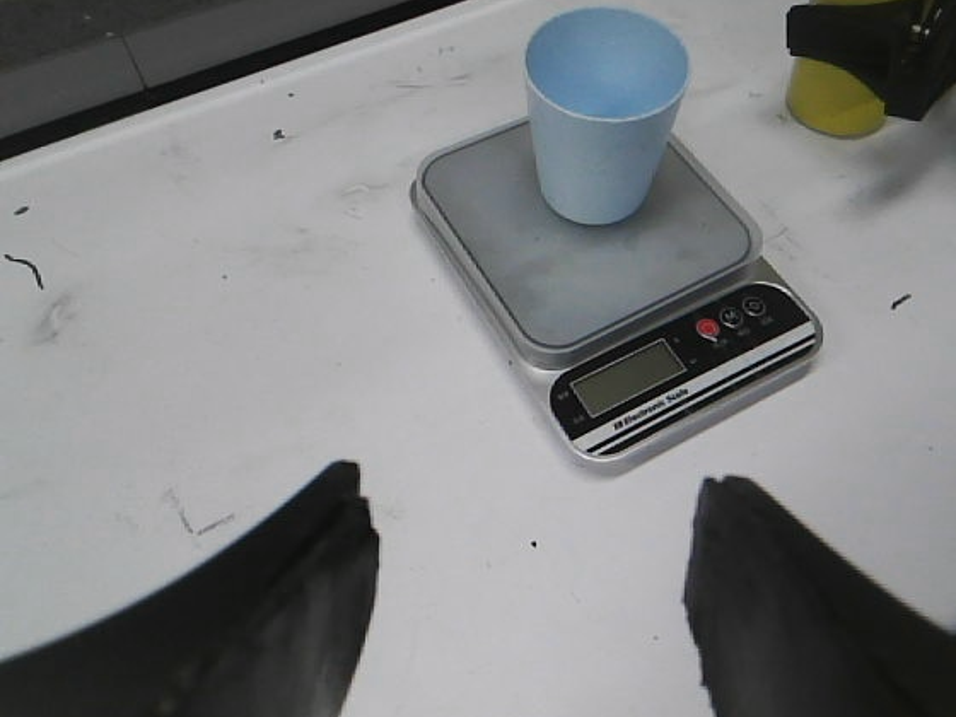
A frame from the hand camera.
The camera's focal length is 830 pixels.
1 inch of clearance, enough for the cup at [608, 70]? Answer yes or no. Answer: no
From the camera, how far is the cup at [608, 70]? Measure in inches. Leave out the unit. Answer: 16.3
